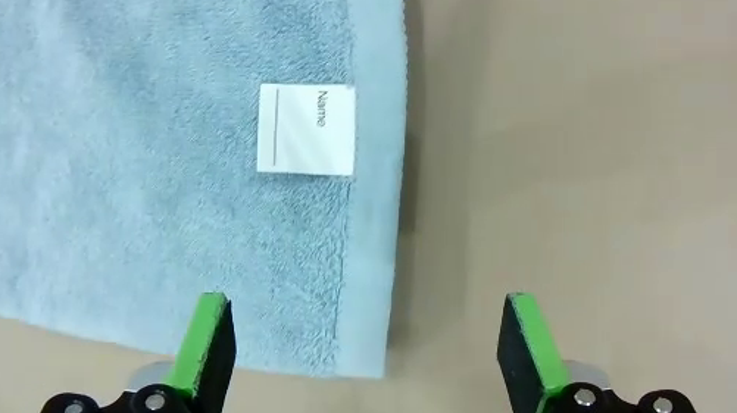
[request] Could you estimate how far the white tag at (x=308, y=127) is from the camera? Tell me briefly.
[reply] Measured from the camera, the white tag at (x=308, y=127) is 0.187 m away.
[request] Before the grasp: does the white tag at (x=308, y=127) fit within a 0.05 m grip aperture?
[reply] Yes
